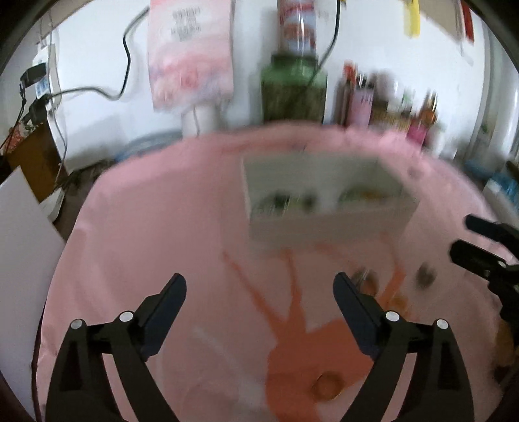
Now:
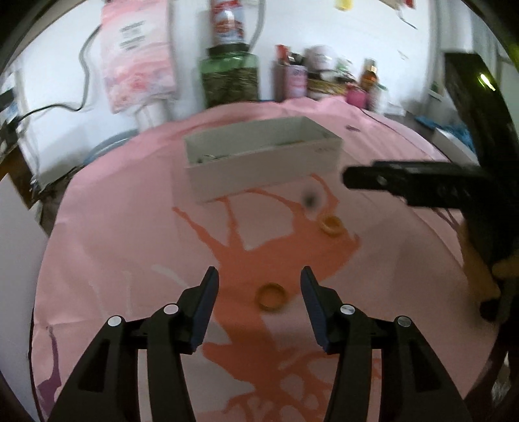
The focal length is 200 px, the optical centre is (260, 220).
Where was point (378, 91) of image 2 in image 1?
[436, 129]
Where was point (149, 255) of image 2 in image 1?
[188, 313]
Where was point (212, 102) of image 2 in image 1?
[271, 116]
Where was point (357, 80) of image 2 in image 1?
[419, 114]
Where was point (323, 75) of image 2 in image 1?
[389, 106]
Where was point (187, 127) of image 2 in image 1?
[241, 142]
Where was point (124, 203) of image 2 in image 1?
[158, 229]
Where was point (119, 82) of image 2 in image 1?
[166, 75]
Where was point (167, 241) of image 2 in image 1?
[212, 299]
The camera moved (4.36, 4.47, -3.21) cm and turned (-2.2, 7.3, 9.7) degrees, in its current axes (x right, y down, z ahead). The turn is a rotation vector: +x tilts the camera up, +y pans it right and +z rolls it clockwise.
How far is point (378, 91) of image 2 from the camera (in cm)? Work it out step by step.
Same point in image 1: (436, 129)
Lens distortion: too large to triangulate
Depth ≈ 40.9 cm
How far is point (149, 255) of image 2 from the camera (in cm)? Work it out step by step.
Same point in image 1: (188, 313)
Lens distortion: too large to triangulate
Depth ≈ 16.5 cm
